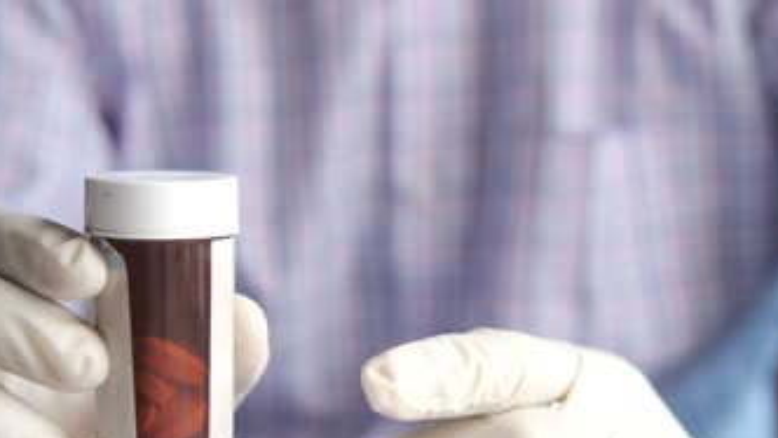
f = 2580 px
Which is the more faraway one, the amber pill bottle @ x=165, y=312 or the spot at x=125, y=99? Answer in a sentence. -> Checking the amber pill bottle @ x=165, y=312 against the spot at x=125, y=99, the farther from the camera turns out to be the spot at x=125, y=99.
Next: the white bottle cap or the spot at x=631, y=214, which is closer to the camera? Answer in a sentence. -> Checking the white bottle cap against the spot at x=631, y=214, the one with less depth is the white bottle cap.
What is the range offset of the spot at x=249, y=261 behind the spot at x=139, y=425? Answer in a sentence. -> The spot at x=249, y=261 is farther from the camera than the spot at x=139, y=425 by 0.268 m.
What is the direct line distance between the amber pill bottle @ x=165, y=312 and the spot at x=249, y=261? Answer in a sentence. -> The segment joining the amber pill bottle @ x=165, y=312 and the spot at x=249, y=261 has a length of 0.277 m.
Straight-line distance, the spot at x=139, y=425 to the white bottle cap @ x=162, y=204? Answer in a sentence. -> Measured in 3D, the distance from the spot at x=139, y=425 to the white bottle cap @ x=162, y=204 is 0.058 m.
